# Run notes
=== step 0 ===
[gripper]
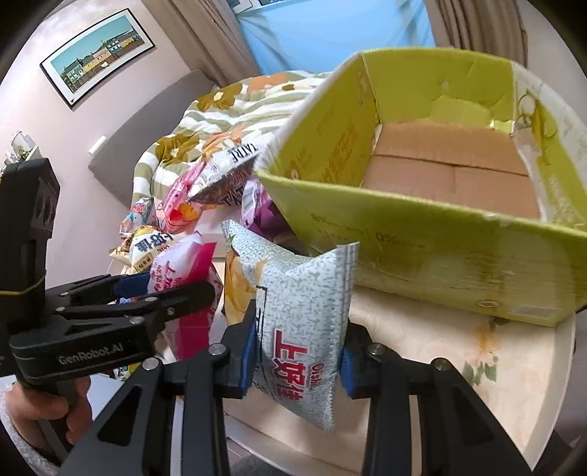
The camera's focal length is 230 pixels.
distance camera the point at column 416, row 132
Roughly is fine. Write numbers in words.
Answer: Two hundred thirty-two millimetres.
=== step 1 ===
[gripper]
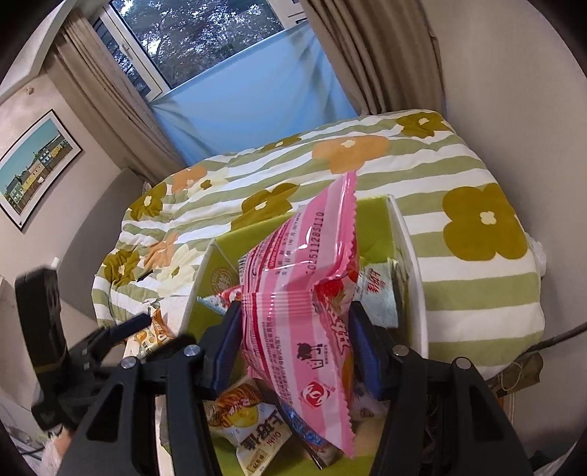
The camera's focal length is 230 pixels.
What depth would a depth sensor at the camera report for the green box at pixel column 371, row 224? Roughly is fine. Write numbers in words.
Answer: Two hundred thirty-five millimetres.
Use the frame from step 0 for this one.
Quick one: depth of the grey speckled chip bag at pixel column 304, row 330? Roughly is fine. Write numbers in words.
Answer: Eighty-three millimetres.
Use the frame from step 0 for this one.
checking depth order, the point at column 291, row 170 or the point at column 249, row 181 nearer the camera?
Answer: The point at column 291, row 170.
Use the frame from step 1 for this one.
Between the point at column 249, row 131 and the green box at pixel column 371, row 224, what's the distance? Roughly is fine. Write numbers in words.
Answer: One thousand two hundred thirty-two millimetres.
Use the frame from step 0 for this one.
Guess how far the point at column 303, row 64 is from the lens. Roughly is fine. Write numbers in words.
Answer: One thousand fifty-five millimetres.
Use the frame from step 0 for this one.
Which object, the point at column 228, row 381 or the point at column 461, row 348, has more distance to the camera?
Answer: The point at column 461, row 348.
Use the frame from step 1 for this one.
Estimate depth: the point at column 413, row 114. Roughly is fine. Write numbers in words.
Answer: Seven hundred sixty-six millimetres.
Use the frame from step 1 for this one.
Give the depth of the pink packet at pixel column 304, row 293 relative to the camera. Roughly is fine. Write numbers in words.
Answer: Eighty-six millimetres.
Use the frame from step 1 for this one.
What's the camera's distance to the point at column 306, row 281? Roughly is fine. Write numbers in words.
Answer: Eighty-seven millimetres.
